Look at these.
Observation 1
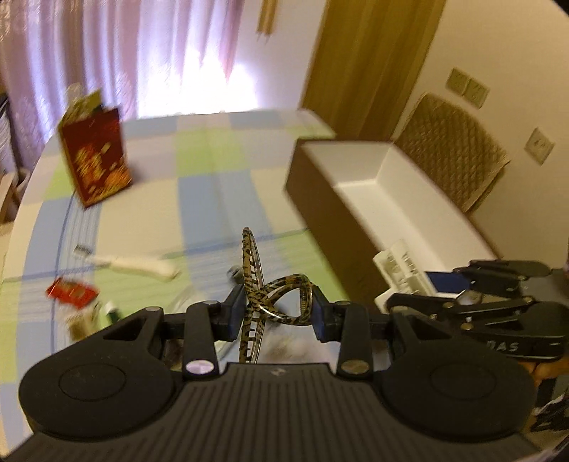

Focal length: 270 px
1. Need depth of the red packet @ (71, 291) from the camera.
26.6 cm.
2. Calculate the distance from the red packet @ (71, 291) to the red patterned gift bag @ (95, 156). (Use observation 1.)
21.1 cm.
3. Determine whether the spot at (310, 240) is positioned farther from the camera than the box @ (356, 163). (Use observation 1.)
No.
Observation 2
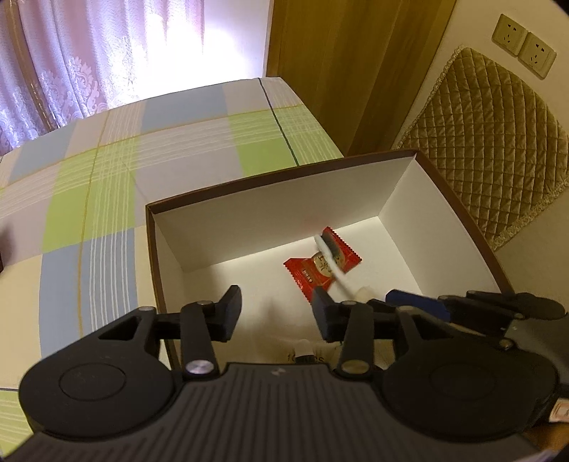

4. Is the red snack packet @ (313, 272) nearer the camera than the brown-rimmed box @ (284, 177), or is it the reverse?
The brown-rimmed box.
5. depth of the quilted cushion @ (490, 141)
44.6 cm.
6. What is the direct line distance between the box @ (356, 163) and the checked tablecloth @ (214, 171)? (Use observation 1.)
29.6 cm.
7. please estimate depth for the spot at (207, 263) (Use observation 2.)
26.0 cm.
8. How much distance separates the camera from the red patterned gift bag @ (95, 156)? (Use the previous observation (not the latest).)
33.9 cm.
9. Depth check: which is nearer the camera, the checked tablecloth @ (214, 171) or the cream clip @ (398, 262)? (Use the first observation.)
The cream clip.
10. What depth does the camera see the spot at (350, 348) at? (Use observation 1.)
6.9 cm.
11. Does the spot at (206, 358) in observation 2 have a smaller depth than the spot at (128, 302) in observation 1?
Yes.
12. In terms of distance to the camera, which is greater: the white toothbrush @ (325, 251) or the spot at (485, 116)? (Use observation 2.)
The spot at (485, 116).
